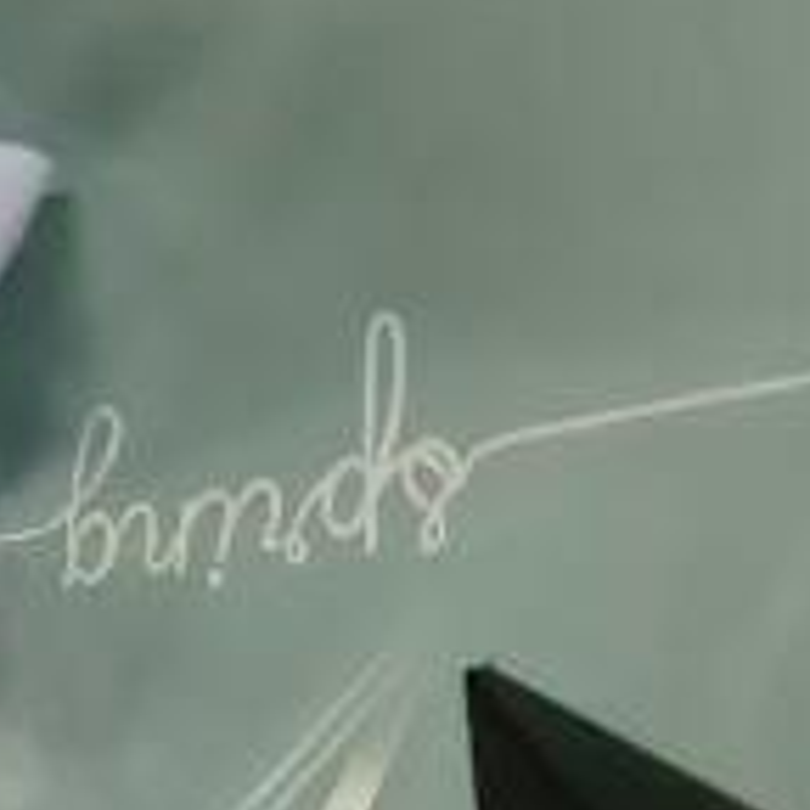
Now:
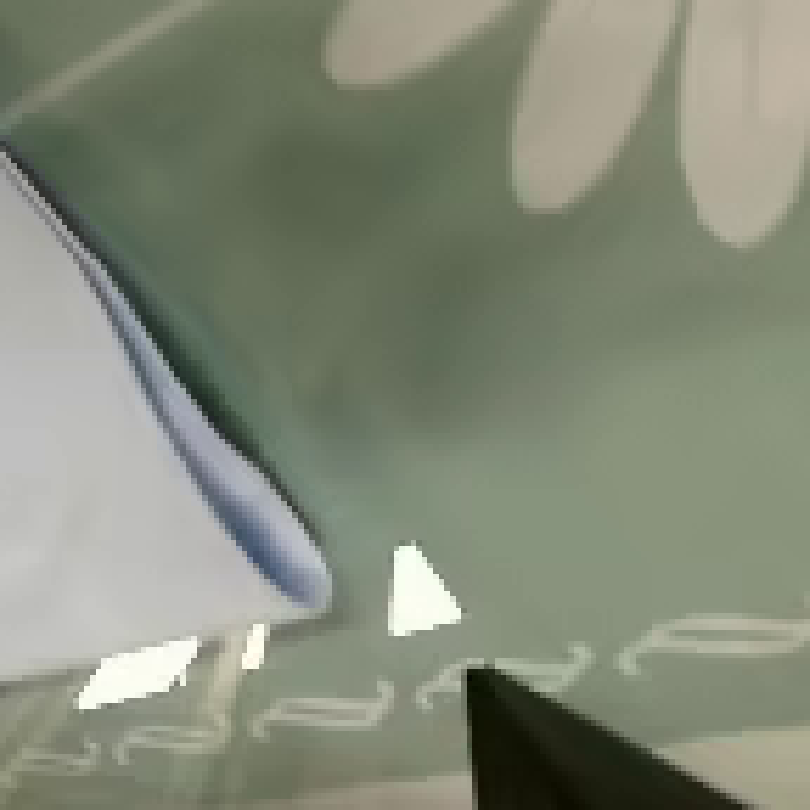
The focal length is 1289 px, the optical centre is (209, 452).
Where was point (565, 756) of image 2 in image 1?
on the gripper
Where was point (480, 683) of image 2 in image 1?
on the gripper
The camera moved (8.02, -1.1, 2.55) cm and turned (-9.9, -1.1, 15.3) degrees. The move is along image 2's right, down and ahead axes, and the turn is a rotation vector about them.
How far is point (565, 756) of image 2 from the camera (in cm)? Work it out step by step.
Match in image 1: it moves with the camera, so can't triangulate
Depth by eye ~ 15.9 cm
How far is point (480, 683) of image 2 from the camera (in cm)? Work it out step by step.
Match in image 1: it moves with the camera, so can't triangulate
Depth by eye ~ 19.0 cm
